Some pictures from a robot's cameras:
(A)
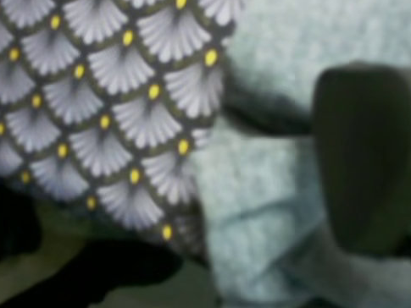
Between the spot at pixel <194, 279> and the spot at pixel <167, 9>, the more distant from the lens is the spot at pixel <194, 279>.
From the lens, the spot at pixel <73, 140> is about 0.21m away.
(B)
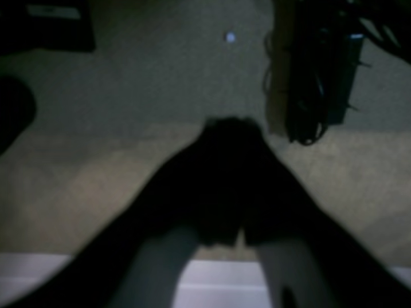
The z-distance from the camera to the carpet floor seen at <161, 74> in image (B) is 0.72m.
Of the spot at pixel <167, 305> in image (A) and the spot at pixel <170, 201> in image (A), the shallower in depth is the spot at pixel <170, 201> in image (A).
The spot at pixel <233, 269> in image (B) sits 1.07m from the camera.
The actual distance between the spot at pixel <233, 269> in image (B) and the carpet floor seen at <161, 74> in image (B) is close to 0.70m.
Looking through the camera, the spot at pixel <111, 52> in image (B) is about 0.70m away.
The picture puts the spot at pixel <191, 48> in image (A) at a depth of 0.19m.
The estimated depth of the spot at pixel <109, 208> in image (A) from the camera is 0.21m.
